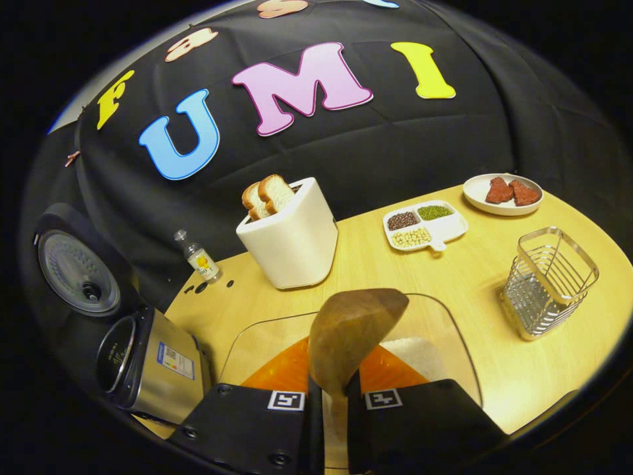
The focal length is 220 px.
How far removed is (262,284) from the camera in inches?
18.52

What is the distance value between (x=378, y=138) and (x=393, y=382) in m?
0.63

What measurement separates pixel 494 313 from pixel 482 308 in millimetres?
20

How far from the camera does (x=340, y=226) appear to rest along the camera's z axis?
1.804 ft

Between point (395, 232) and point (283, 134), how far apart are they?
1.409 ft

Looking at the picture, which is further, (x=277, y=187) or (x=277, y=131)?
(x=277, y=131)

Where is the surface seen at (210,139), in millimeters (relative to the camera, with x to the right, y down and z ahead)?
(-333, -341, 527)

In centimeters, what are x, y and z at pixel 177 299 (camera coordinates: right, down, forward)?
(-51.3, 25.0, 61.6)

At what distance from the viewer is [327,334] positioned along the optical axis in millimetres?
78

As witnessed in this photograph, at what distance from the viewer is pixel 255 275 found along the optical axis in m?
0.52

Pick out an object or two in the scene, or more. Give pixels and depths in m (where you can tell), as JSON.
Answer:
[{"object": "clear container", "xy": [258, 343]}, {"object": "small bottle", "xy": [198, 256], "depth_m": 0.538}, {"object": "wooden spoon", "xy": [353, 337], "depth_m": 0.078}, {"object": "white toaster", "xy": [291, 237], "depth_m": 0.330}, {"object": "cooker", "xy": [151, 363]}, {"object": "wire chopstick holder", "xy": [548, 281]}]

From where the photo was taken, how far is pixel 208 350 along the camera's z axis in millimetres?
329

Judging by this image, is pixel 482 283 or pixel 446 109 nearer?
pixel 482 283

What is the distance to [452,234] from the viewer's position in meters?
0.32

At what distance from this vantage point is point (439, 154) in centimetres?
54.7

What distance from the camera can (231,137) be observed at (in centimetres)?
53.0

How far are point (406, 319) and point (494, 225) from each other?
0.875 feet
